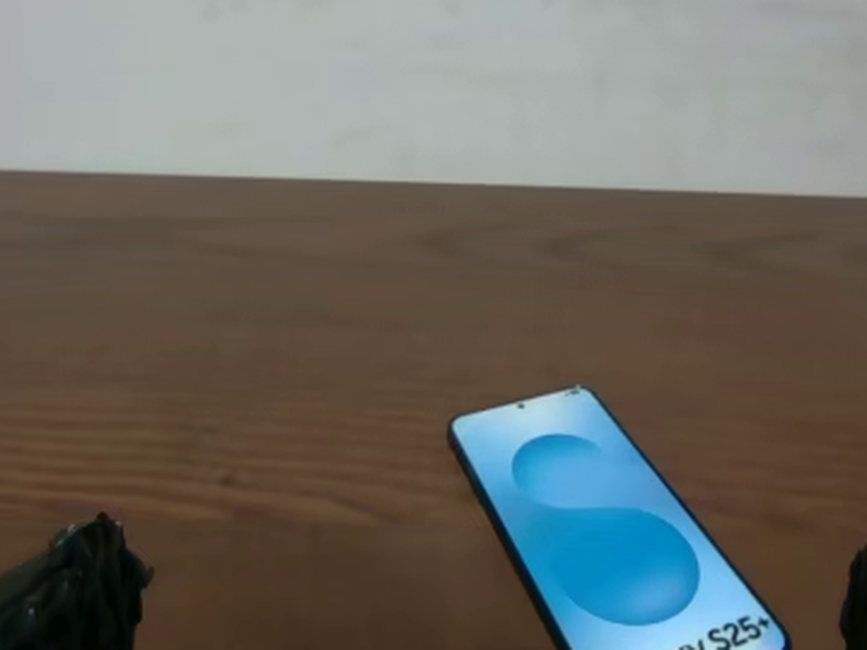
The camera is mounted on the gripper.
Measured along the approach axis, the fingertips are short of the phone at (665, 629) by 12.0 cm.
For a straight-on approach to the phone at (665, 629), shift the end effector 6.0 cm right and 14.5 cm down.
